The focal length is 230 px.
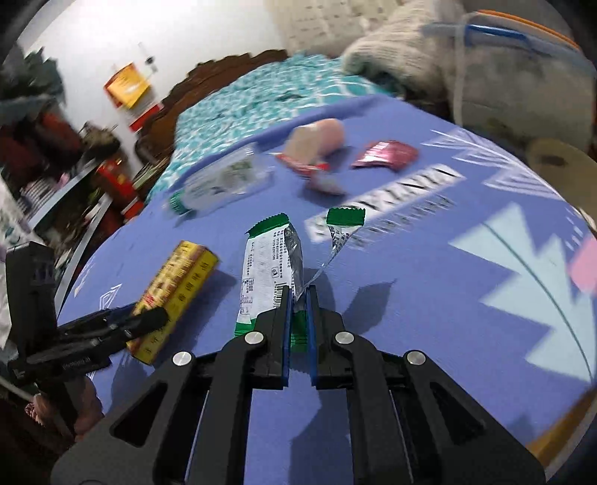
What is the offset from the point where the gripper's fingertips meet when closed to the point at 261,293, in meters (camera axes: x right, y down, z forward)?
(-0.022, -0.006, 0.001)

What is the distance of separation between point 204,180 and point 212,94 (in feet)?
6.59

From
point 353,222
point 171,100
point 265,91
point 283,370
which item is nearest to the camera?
point 283,370

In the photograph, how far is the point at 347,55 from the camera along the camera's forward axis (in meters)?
0.57

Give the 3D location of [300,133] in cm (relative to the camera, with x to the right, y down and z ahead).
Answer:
(0.3, -14.0, 28.0)

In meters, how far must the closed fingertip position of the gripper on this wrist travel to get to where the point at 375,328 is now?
0.05

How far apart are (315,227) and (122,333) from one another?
19.3cm

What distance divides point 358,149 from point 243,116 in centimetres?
101.6

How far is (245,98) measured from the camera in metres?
1.50

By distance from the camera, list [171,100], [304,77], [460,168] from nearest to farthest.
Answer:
[460,168] < [304,77] < [171,100]

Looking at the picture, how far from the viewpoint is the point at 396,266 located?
15.7 centimetres

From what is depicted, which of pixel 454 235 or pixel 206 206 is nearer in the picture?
pixel 454 235

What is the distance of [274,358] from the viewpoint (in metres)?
0.07

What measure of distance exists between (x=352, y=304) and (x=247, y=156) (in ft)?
0.81

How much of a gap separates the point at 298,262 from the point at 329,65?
170.5 centimetres

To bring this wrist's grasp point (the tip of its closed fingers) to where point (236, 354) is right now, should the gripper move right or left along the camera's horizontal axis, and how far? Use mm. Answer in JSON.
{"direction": "left", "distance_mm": 22}

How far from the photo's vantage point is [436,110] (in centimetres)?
50.4

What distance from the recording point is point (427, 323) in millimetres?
120

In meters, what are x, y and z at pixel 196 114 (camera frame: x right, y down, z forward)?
(-0.888, -1.088, 1.638)

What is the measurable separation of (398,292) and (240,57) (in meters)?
2.48

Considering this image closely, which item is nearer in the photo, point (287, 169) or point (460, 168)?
point (460, 168)

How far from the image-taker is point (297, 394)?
0.394ft

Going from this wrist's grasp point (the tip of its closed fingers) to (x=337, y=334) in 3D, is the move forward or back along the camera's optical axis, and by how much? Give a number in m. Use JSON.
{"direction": "back", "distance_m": 0.050}

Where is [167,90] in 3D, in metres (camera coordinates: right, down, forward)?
(-1.264, -1.444, 1.599)

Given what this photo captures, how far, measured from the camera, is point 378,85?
59.0cm

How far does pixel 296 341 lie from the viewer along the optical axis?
0.12 m

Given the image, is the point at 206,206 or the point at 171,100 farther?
the point at 171,100
